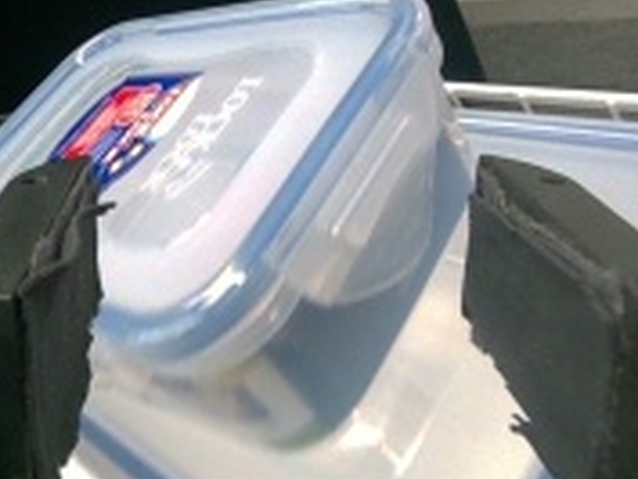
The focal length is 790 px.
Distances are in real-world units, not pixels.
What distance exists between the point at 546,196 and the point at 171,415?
4.56 inches

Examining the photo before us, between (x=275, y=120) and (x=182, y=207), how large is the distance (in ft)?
0.08

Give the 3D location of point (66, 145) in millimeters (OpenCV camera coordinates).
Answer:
(-61, -22, 182)

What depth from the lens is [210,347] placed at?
125 mm

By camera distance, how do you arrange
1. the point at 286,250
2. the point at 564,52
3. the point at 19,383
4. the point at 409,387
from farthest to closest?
the point at 564,52 → the point at 409,387 → the point at 286,250 → the point at 19,383

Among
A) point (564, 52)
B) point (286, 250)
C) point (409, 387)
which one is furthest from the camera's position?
point (564, 52)

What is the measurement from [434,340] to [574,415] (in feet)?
0.27

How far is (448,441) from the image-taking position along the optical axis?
14.9 cm

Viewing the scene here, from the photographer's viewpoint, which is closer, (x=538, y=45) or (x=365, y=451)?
(x=365, y=451)

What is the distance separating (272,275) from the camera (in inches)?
5.02

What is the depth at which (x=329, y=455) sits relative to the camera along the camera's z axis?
0.512 feet

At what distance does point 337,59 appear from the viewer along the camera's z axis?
5.99 inches

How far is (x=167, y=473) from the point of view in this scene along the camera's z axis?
0.560ft

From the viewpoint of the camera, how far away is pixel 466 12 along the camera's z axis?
6.394ft

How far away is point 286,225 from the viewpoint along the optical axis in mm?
130

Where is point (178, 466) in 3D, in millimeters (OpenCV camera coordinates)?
(-31, 49, 170)

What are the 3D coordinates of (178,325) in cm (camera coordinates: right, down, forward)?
(-2.3, 1.4, 12.4)

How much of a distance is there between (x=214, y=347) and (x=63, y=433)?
44mm

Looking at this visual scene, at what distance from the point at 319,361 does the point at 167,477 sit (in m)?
0.05

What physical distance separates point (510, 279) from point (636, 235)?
0.049 feet

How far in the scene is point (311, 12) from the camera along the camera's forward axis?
0.17m
